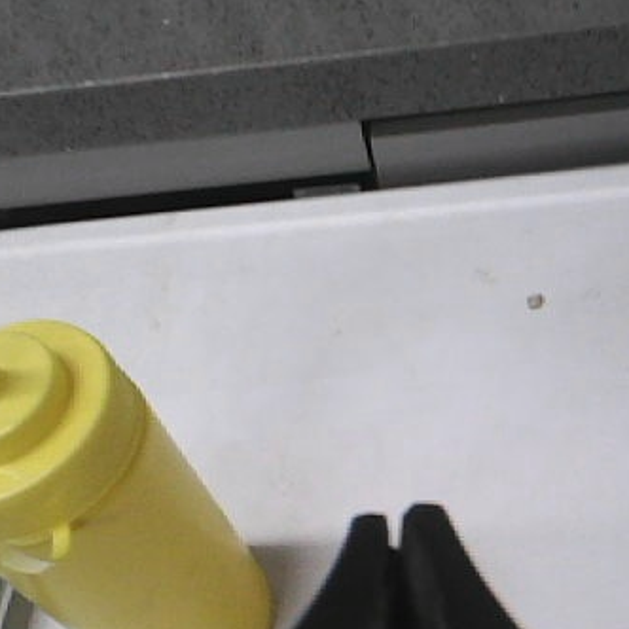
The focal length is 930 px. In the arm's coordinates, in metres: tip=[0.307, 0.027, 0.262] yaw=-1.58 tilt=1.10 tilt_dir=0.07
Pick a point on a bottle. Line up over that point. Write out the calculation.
Bottle: pixel (84, 501)
Spot straight below the gripper: below the picture
Error right in the picture ≈ -0.100 m
Error up in the picture ≈ 0.074 m
Picture right, in the arm's axes = (cos(yaw), sin(yaw)) = (cos(-1.58), sin(-1.58)) = (-0.009, -1.000)
Picture up, in the arm's axes = (-sin(yaw), cos(yaw)) = (1.000, -0.009)
Move = error right × picture right + error up × picture up = -0.100 × (-0.009, -1.000) + 0.074 × (1.000, -0.009) = (0.075, 0.099) m
New position = tip + move = (0.307, 0.027) + (0.075, 0.099) = (0.382, 0.126) m
Distance to move = √(0.075² + 0.099²) = 0.124 m
Already lined up (within 0.02 m)? 0.124 ≥ 0.02, so no
